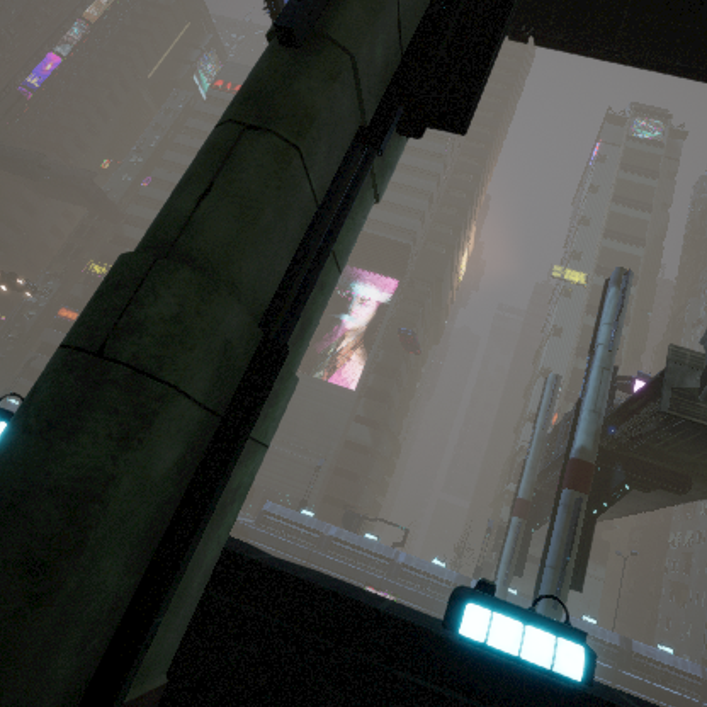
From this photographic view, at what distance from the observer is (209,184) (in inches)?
140

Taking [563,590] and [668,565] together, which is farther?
[668,565]

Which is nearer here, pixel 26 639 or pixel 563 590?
pixel 26 639

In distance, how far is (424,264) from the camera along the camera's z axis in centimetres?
6831

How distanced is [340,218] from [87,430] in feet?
8.06

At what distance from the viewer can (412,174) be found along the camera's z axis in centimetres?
6634

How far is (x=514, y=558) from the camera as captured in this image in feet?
101

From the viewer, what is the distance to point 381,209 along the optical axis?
65163 millimetres

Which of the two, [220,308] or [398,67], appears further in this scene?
[398,67]

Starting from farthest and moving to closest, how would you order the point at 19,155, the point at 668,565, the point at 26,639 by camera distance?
the point at 668,565 → the point at 19,155 → the point at 26,639

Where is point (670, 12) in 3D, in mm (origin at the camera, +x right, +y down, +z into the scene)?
(4930, -5317, 7435)

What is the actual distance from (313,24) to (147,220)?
7334 cm

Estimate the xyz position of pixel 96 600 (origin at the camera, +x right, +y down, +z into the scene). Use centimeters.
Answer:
(-134, 129, 326)

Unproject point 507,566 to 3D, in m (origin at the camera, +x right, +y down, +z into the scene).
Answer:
(8.66, 11.66, 30.51)

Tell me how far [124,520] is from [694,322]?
80.5m

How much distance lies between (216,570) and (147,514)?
2.24m

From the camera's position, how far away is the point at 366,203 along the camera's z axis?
214 inches

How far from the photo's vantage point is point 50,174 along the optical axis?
6174 centimetres

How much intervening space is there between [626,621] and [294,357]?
78.9 m

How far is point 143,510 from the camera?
3.39 meters

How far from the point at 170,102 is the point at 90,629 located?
88509 mm

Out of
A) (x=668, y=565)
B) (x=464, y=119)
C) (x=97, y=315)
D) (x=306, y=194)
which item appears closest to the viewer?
(x=97, y=315)

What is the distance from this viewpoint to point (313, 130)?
12.5ft
